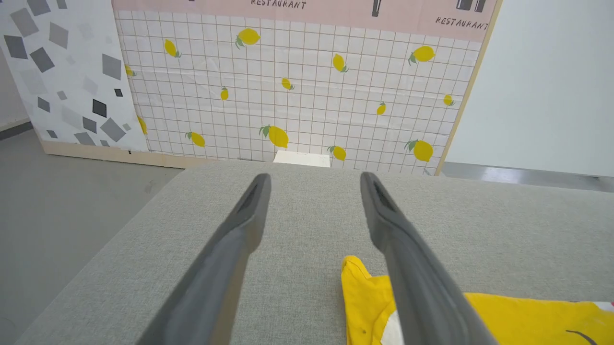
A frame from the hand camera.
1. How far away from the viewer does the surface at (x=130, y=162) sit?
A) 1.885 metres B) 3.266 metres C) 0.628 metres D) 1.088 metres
D) 1.088 metres
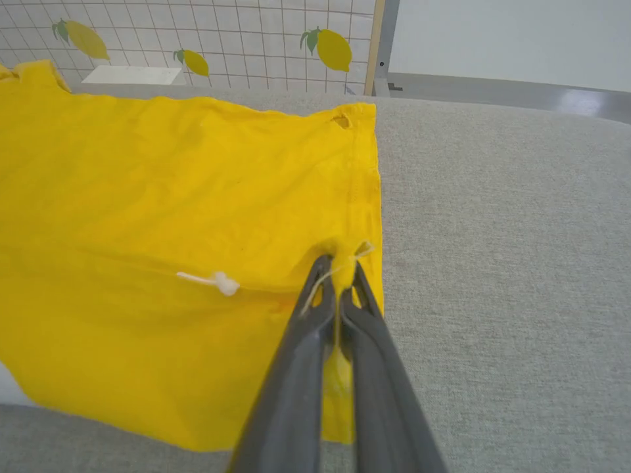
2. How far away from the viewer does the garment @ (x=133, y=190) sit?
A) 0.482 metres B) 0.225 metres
B) 0.225 metres
